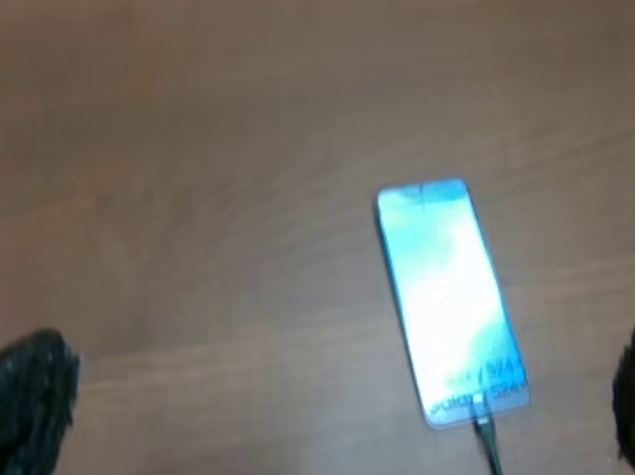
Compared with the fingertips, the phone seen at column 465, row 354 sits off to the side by 7.6 cm right.
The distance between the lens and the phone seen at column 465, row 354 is 39.4 cm.
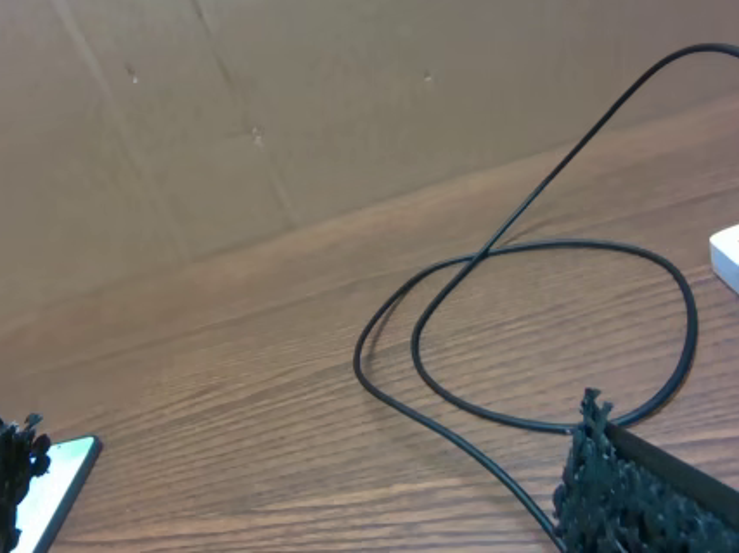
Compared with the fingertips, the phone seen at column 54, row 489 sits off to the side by 17.8 cm left.
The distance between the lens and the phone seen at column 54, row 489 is 39.8 cm.
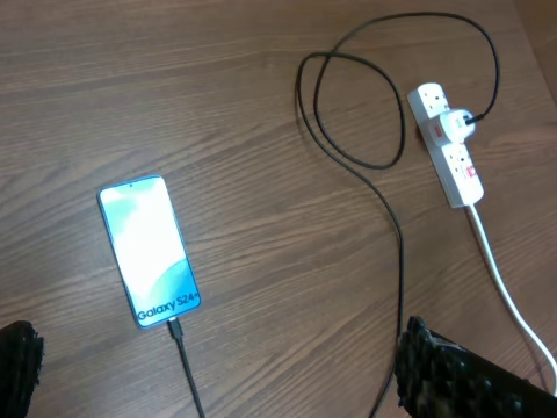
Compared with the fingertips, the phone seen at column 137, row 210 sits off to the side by 9.7 cm left.
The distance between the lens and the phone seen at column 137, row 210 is 42.1 cm.
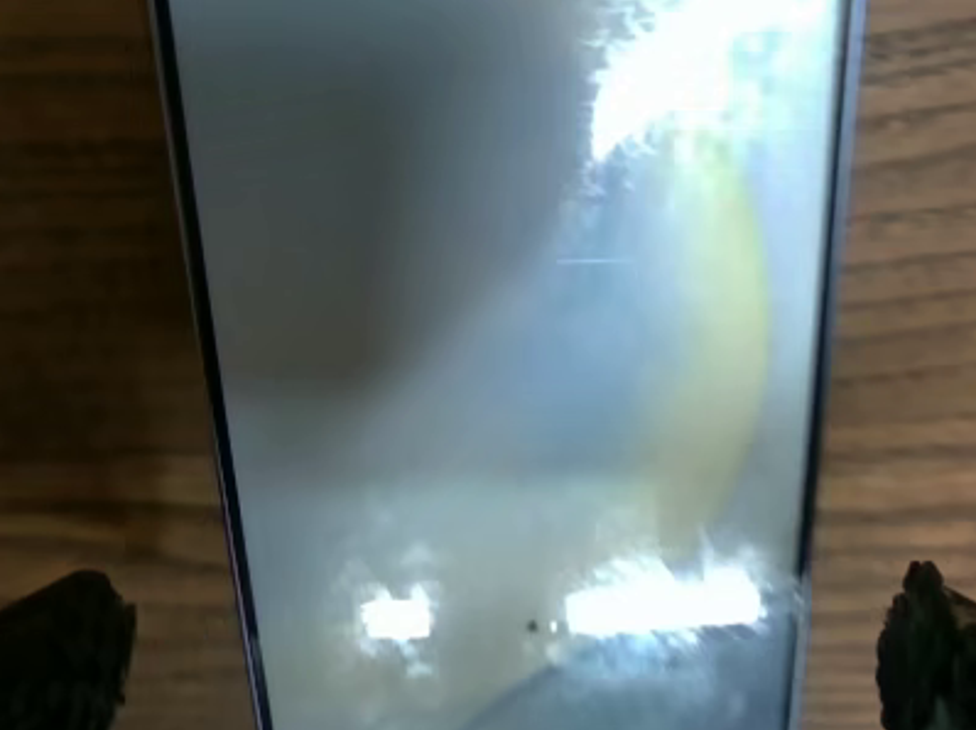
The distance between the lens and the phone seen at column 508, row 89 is 8.7 cm.
